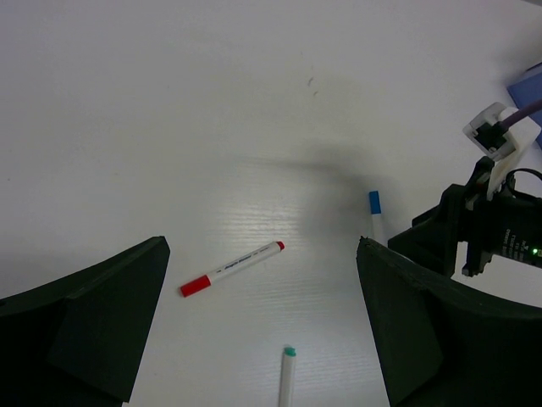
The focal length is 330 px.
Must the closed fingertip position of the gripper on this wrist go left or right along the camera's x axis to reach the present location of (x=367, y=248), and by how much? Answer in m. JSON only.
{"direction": "right", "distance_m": 0.044}

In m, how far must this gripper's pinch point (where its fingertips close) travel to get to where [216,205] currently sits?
0.23

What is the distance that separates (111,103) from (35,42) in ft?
0.29

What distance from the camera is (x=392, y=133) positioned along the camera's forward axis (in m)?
0.46

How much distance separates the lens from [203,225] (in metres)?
0.36

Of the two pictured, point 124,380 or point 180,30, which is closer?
point 124,380

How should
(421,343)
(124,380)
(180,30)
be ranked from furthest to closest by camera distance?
(180,30) → (124,380) → (421,343)

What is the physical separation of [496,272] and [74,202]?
22.33 inches

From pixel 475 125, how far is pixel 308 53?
0.769 ft

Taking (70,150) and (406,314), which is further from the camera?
(70,150)

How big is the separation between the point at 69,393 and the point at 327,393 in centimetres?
37.1

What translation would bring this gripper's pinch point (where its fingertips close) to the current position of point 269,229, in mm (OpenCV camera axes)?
(2, 11, 236)

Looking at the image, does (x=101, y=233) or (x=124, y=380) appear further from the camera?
(x=101, y=233)

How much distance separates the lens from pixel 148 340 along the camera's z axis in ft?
1.09

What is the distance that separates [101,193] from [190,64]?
0.570 ft

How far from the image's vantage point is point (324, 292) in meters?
0.40

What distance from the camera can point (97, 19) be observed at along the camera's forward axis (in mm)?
349

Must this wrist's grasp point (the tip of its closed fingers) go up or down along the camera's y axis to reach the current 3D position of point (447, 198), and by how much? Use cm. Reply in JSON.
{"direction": "up", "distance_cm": 2.3}

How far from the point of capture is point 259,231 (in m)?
0.38

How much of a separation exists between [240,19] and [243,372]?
41.0 cm

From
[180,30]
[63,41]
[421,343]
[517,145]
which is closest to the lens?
[421,343]

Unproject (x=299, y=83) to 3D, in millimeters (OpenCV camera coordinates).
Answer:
(32, -152, 419)

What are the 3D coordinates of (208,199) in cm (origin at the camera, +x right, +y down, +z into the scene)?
(-7.2, -0.5, 36.6)

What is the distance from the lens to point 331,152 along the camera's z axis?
0.42 meters

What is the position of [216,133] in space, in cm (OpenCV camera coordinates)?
(-6.6, -8.0, 37.7)

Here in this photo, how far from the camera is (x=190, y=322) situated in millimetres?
346

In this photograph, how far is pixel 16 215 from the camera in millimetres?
307
